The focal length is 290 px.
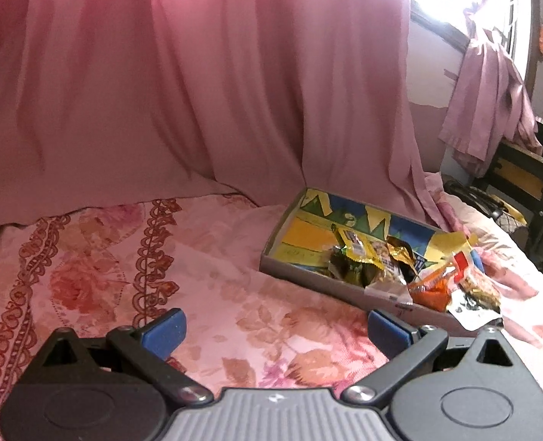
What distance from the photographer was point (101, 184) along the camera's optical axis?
439mm

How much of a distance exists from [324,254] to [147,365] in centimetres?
37.6

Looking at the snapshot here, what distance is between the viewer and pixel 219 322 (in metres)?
0.281

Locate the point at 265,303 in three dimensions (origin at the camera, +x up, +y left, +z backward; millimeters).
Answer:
(-96, 7, -318)

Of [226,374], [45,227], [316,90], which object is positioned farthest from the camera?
[316,90]

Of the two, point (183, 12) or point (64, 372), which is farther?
point (183, 12)

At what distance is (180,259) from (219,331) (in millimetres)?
108

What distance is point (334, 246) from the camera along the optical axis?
44.4 centimetres

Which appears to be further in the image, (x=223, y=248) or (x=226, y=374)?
(x=223, y=248)

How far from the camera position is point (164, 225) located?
1.315 feet

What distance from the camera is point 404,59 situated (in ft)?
1.651

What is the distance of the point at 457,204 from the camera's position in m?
0.609

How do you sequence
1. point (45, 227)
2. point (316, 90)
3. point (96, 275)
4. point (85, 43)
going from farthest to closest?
point (316, 90) > point (85, 43) > point (45, 227) > point (96, 275)

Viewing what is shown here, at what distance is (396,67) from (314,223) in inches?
15.77

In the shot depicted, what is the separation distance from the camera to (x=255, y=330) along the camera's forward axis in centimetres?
28.3

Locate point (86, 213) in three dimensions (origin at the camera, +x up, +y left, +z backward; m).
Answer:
(0.015, 0.288, -0.377)

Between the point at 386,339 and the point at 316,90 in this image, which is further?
the point at 316,90

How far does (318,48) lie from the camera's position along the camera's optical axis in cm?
51.6

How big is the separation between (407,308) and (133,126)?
1.881ft

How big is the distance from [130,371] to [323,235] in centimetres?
42.5

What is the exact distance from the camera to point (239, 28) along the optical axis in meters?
0.468

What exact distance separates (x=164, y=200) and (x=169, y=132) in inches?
6.89

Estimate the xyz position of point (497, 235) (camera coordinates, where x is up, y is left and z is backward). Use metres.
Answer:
(-0.021, -0.502, -0.485)
